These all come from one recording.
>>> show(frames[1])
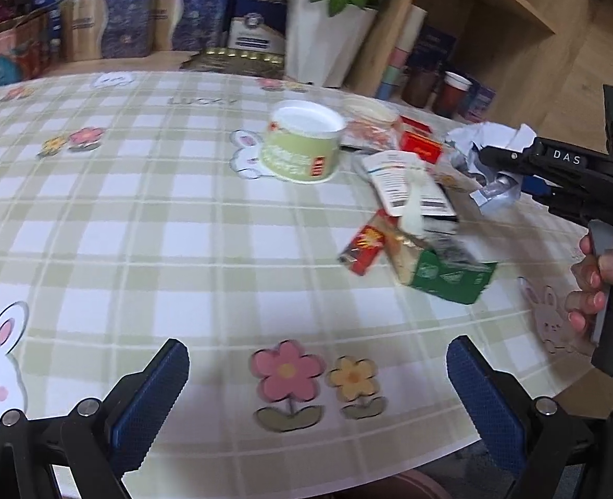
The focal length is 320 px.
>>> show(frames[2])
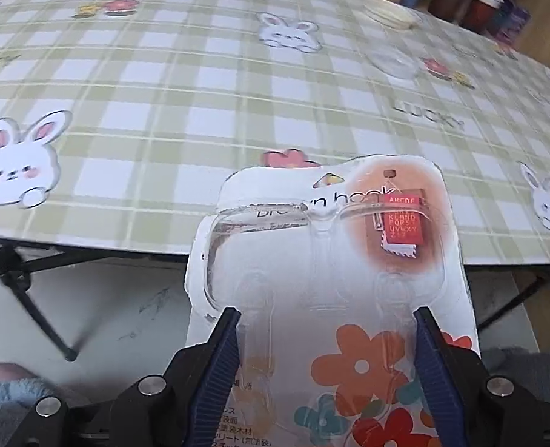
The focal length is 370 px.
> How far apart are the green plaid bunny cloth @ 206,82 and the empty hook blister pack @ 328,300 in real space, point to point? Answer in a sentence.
The 3D distance between the green plaid bunny cloth @ 206,82 and the empty hook blister pack @ 328,300 comes to 0.234 m.
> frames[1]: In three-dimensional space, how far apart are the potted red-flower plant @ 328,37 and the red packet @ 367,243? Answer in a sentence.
The segment joining the potted red-flower plant @ 328,37 and the red packet @ 367,243 has a length of 0.459 m.
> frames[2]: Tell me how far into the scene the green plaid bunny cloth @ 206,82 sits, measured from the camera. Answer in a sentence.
Looking through the camera, the green plaid bunny cloth @ 206,82 is about 0.297 m away.
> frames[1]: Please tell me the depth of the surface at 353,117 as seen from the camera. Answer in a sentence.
The depth of the surface at 353,117 is 0.438 m.
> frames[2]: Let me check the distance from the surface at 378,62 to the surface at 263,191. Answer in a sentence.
A string stretched from the surface at 378,62 to the surface at 263,191 would measure 0.310 m.
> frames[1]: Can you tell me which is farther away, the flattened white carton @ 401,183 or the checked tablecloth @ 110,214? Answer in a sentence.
Of the flattened white carton @ 401,183 and the checked tablecloth @ 110,214, the one farther from the camera is the flattened white carton.
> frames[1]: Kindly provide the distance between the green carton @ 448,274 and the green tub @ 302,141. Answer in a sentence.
Measured in 3D, the distance from the green carton @ 448,274 to the green tub @ 302,141 is 0.166 m.
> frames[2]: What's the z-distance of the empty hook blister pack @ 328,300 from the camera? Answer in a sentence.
As far as I can tell, the empty hook blister pack @ 328,300 is 0.132 m from the camera.
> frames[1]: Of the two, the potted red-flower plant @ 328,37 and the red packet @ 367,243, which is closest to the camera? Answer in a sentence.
Between the potted red-flower plant @ 328,37 and the red packet @ 367,243, the one closer to the camera is the red packet.
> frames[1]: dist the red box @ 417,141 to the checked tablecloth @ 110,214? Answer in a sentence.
A straight line from the red box @ 417,141 to the checked tablecloth @ 110,214 would be 0.373 m long.
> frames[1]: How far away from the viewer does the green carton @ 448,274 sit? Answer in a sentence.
From the lens, the green carton @ 448,274 is about 0.219 m away.
